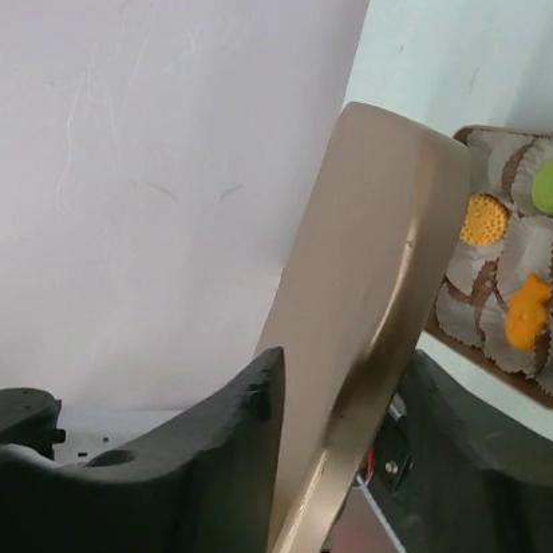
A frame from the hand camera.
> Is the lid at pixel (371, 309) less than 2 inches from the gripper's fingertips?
Yes.
